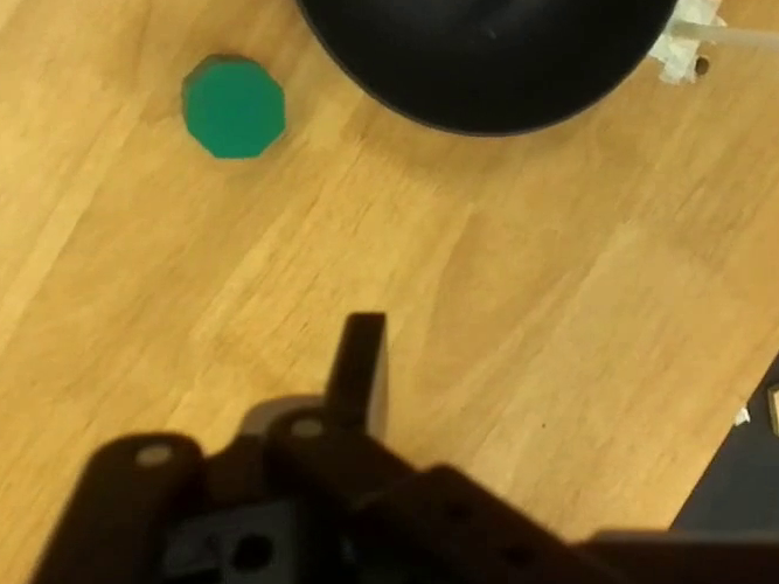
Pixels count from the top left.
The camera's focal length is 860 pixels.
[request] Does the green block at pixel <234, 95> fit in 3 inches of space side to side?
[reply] yes
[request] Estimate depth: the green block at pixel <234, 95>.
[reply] around 331 millimeters
